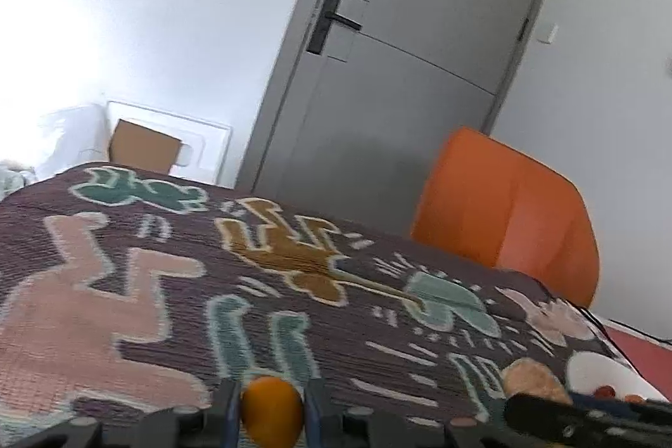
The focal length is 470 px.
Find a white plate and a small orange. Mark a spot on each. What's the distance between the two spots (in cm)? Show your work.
White plate: pixel (588, 371), depth: about 35.1 cm
Small orange: pixel (272, 405), depth: about 13.0 cm
Offset in the image plane: about 28.8 cm
Depth offset = 35.1 - 13.0 = 22.1 cm
Distance = sqrt(offset in the image plane^2 + depth offset^2) = sqrt(28.8^2 + 22.1^2) = 36.3 cm
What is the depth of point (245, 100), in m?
1.58
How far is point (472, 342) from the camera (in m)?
0.39
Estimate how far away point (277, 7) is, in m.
1.42
